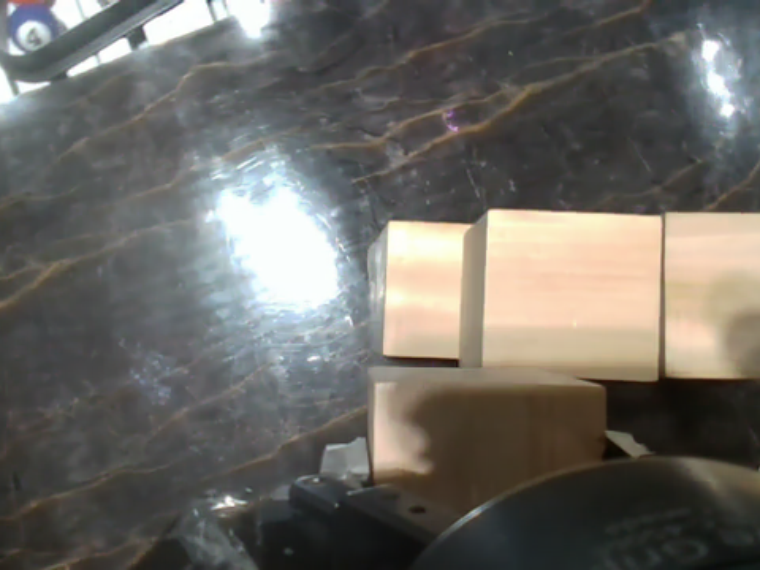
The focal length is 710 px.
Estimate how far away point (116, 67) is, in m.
0.370
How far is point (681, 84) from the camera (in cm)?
36.9
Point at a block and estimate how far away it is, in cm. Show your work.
Pixel: (749, 266)
Edge pixels: (751, 214), (751, 377)
Size in the image = 377 - 214 = 163 px
True size: about 5.7 cm
Distance = focal length * true size / size in the image = 710 * 5.7 / 163 = 24.8 cm
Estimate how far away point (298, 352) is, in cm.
36.4
